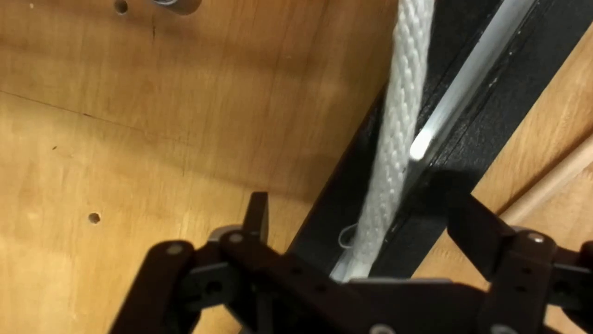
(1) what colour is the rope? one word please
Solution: white
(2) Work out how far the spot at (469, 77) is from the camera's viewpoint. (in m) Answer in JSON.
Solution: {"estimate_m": 0.17}
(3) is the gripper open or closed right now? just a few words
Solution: it's open
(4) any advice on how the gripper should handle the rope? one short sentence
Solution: close the fingers firmly around it so it doesn't slip, since it's flexible.
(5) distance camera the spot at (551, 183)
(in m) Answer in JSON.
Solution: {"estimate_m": 0.22}
